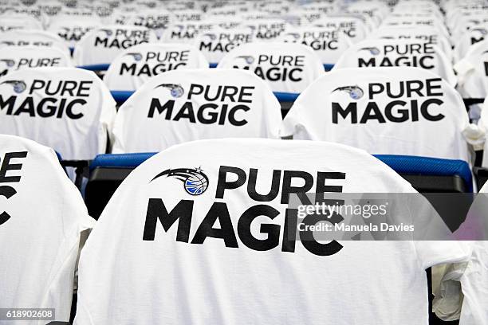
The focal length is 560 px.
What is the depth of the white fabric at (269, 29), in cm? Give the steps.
Edges: (243, 26), (290, 24)
Real size ≈ 40.8 cm
Apparent size = √((290 - 243)² + (26 - 24)²) = 47 px
Distance = focal length × real size / apparent size = 560 × 40.8 / 47 = 486.1 cm
